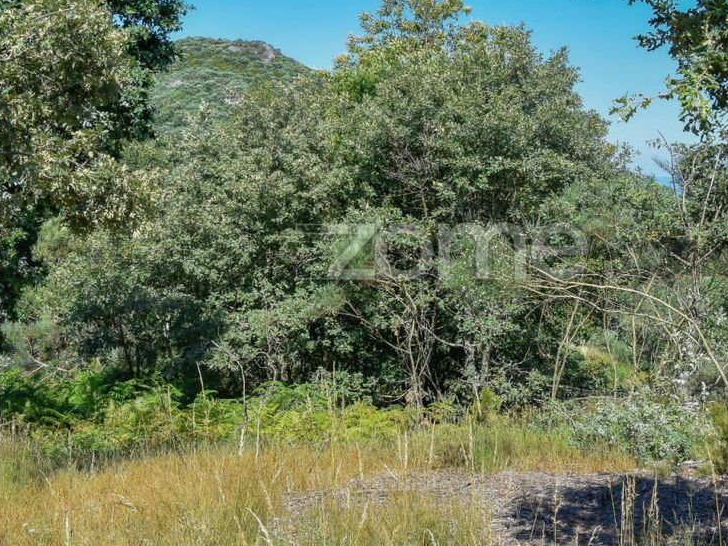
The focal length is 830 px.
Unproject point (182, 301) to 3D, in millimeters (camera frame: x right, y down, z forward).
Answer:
(-3120, 487, 14861)

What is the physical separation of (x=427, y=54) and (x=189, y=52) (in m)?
33.5

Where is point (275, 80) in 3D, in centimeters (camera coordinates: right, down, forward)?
(-190, -420, 1830)

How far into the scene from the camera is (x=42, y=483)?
21.2 ft

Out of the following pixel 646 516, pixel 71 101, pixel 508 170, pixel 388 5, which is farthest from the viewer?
pixel 388 5

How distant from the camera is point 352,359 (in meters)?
14.4

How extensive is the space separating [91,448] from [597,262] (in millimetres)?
5835

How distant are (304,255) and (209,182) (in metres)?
2.29

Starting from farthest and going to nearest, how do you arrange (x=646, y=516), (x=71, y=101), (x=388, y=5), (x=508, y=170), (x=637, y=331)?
1. (x=388, y=5)
2. (x=508, y=170)
3. (x=637, y=331)
4. (x=71, y=101)
5. (x=646, y=516)

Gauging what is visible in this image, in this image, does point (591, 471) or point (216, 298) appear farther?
point (216, 298)

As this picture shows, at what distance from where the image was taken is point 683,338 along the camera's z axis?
8088 millimetres

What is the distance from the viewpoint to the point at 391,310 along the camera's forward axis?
13202 mm

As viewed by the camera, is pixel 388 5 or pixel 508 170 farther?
pixel 388 5

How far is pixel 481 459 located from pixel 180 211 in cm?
891

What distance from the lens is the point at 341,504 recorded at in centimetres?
522

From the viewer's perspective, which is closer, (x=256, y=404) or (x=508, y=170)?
(x=256, y=404)

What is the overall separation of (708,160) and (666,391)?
240 cm

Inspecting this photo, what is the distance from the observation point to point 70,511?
4920 mm

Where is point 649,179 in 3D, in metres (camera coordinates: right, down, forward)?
(3.62, -1.18, 10.24)

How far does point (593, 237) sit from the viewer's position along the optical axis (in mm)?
11141

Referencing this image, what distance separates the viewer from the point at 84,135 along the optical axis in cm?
828

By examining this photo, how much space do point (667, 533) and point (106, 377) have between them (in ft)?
41.0

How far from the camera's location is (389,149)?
45.4ft
